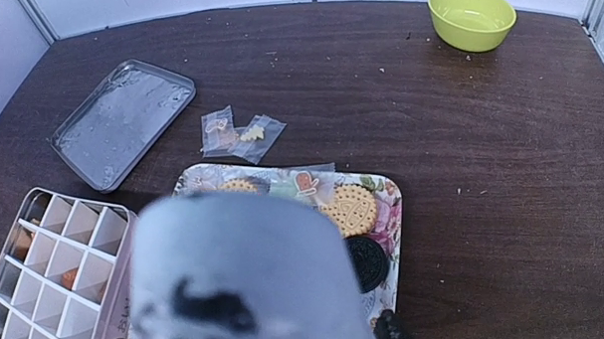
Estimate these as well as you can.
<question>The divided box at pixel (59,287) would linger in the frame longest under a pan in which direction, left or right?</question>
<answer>left</answer>
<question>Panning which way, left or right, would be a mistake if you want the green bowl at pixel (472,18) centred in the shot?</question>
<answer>left</answer>
